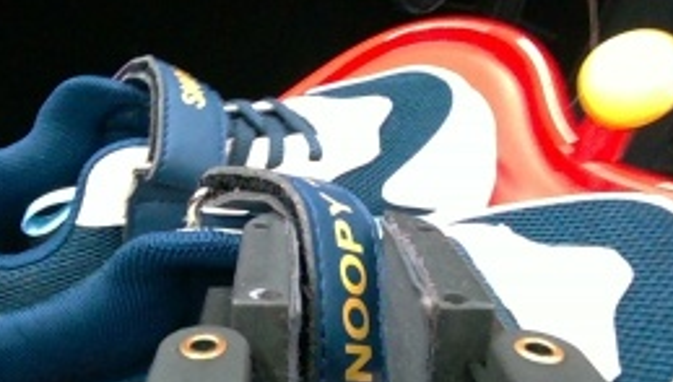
depth at the surface at (352, 222) ... 11.0 cm.
closer to viewer the surface at (456, 274) vs the surface at (307, 53) ... The surface at (456, 274).
the surface at (461, 175) z distance from camera ... 19.9 cm.
the surface at (131, 37) depth ... 110.8 cm.
closer one (the surface at (518, 105), the surface at (305, 146)) ... The surface at (305, 146).
